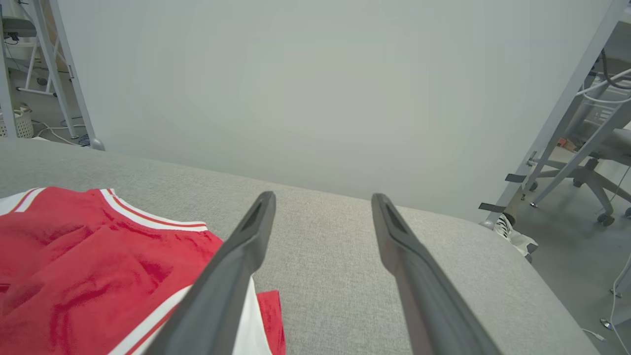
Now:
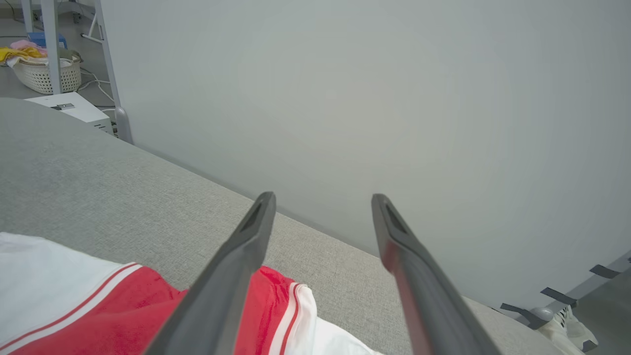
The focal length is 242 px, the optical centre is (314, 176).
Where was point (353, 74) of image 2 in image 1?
[302, 69]
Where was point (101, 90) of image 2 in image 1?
[56, 135]
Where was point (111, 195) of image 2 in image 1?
[135, 181]
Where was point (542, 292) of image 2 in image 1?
[480, 207]
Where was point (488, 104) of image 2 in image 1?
[400, 72]
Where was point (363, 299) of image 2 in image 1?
[343, 213]
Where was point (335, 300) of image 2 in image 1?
[324, 215]
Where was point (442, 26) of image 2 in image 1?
[357, 24]
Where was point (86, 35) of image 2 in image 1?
[22, 88]
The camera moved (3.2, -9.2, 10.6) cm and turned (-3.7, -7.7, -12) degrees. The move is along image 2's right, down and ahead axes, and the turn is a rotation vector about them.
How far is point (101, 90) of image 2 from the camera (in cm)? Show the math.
Match in image 1: (56, 135)
Lens distortion: too large to triangulate
Depth ~ 121.4 cm
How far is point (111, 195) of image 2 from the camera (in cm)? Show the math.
Match in image 1: (135, 181)
Lens distortion: small
Corrected for the turn = (135, 181) rotated by (3.7, 7.7, 12) degrees = (184, 134)
Disparity in x = 184 - 111 = 73 px
Pixels from centre = 184 - 314 = -130 px
Depth = (focal length * move right - pixels from centre * move ahead) / disparity = (242 * 3.2 - (-130) * 10.6) / 73 = (774.4 - (-1378)) / 73 = 2152.4 / 73 = 29.5 cm
